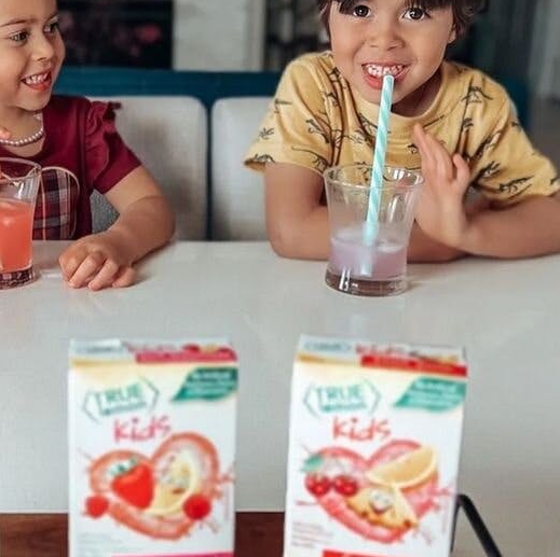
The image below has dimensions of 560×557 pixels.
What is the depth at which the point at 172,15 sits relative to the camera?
5612 mm

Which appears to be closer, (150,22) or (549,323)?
(549,323)

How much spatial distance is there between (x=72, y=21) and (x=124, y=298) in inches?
185

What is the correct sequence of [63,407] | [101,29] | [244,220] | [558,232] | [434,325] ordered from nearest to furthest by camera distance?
[63,407] → [434,325] → [558,232] → [244,220] → [101,29]

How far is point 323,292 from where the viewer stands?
1.10 metres

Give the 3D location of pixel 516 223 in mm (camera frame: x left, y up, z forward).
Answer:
(-271, 64, 1264)

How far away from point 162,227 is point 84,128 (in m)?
0.24

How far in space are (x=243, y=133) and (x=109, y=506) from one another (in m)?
1.12

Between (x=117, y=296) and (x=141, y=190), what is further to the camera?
(x=141, y=190)

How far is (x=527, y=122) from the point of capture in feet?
8.83

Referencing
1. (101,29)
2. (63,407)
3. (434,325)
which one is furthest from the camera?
(101,29)

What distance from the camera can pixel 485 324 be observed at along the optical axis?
1046 mm

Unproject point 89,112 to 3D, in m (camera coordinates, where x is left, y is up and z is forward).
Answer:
(0.25, 0.22, 1.41)

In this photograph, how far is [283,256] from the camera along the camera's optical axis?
122cm

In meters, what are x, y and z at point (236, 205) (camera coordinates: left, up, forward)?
(0.07, 0.11, 1.62)

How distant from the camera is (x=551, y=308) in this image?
1.11 metres

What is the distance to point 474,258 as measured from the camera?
4.12 ft

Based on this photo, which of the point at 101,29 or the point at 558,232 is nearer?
the point at 558,232

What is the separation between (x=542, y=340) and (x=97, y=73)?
5.48ft

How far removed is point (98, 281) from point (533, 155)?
61 cm

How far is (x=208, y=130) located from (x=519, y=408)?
0.92 m

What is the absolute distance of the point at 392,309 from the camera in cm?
106

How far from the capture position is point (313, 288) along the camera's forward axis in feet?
3.64
